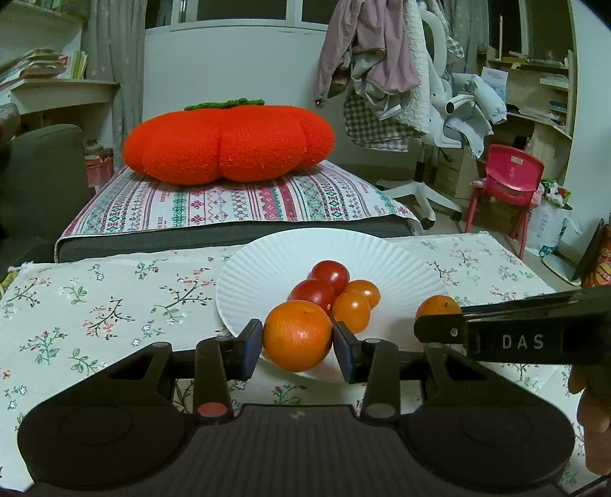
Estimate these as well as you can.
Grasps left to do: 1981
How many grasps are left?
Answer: 1981 grasps
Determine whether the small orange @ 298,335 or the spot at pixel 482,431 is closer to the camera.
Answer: The spot at pixel 482,431 is nearer the lens.
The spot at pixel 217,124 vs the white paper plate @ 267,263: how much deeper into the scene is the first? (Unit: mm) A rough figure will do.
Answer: Something like 56 millimetres.
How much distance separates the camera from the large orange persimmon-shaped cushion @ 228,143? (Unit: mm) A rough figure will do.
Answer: Close to 341 millimetres.
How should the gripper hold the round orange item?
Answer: Gently, without squeezing hard
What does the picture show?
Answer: A black gripper holds a small round orange item over a floral tablecloth, with a white plate of red and orange tomato-like items and a big red-orange cushion behind.
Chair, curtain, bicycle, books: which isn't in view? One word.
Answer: Bicycle
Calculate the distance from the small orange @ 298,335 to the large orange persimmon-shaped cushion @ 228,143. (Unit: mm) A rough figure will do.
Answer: About 290 millimetres apart.
